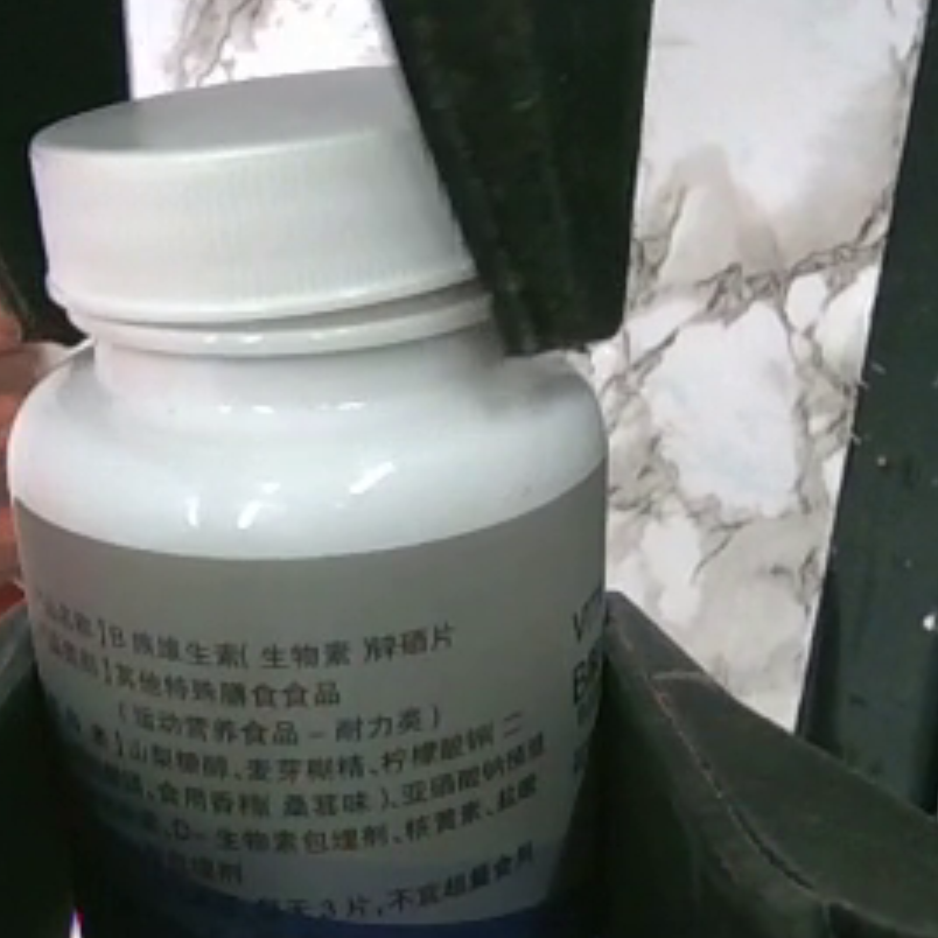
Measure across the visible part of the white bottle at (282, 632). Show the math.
Actual size ≈ 4.4 cm
Endpoints: (43, 665), (598, 590)
Size in pixels = √((598 − 43)² + (665 − 590)²) = 560 px
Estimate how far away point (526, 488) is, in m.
0.099
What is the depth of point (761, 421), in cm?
34.3
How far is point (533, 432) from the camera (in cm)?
10.1
